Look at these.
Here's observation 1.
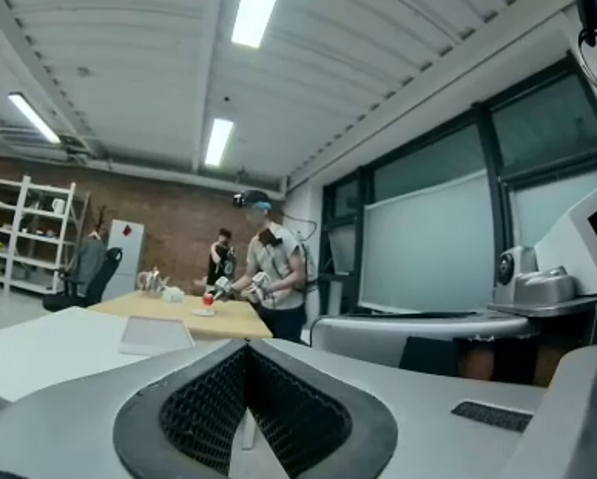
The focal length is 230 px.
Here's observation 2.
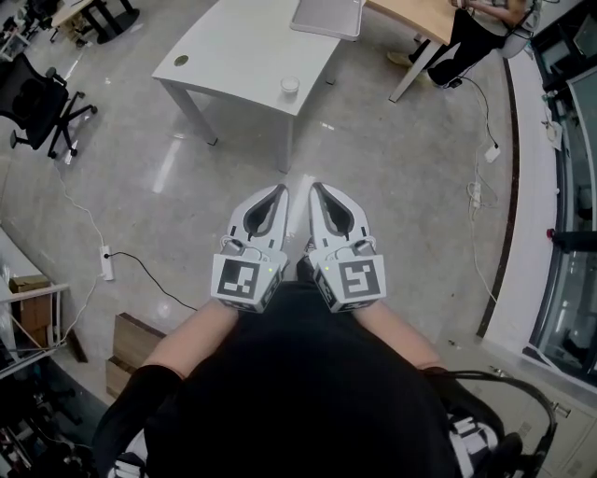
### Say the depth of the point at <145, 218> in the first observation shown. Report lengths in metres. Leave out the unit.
3.59

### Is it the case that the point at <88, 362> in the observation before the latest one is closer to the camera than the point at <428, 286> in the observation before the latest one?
Yes.

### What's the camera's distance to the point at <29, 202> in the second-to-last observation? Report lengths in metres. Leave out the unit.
2.35

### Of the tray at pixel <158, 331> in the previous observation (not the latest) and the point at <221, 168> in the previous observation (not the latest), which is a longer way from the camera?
point at <221, 168> in the previous observation (not the latest)

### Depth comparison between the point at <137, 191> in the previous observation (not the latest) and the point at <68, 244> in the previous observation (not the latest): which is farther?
point at <137, 191> in the previous observation (not the latest)

